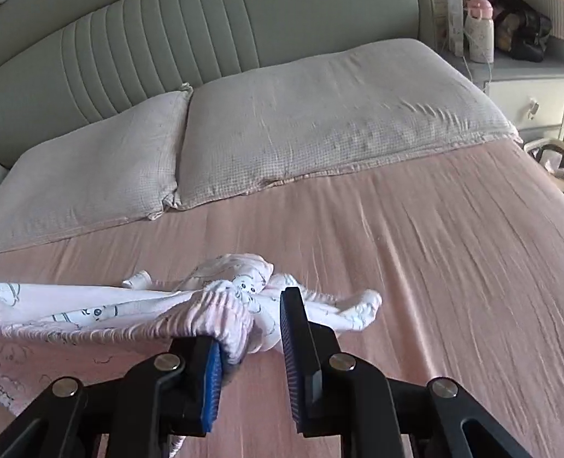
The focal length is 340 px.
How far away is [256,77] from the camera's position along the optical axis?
75.9cm

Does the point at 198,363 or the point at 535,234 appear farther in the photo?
the point at 535,234

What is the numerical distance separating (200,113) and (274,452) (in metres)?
0.67

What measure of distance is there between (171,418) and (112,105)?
955 mm

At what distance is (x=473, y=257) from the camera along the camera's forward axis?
39.2cm

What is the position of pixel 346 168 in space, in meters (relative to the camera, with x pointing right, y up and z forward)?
(0.114, 0.106, 0.578)

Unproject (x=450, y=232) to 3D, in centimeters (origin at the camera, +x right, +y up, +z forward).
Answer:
(23.6, -0.7, 43.2)

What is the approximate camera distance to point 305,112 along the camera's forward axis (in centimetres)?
64.0

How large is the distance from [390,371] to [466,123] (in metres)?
0.47

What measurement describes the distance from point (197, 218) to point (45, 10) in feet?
2.69

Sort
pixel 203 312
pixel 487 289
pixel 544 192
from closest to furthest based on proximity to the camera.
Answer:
pixel 203 312, pixel 487 289, pixel 544 192

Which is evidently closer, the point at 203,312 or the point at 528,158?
the point at 203,312

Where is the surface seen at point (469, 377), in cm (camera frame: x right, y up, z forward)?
(19.9, -15.9, 29.2)

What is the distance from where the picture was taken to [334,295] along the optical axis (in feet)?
1.35

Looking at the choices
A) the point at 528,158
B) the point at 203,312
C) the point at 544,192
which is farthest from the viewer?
the point at 528,158

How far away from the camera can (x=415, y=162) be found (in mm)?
553

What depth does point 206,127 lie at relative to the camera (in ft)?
2.19

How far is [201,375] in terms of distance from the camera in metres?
0.08

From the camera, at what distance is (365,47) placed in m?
0.75

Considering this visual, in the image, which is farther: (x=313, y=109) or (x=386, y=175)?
(x=313, y=109)

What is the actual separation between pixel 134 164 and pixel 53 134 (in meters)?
0.49

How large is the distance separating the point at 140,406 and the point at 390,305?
35.9 cm

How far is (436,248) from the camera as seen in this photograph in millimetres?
420
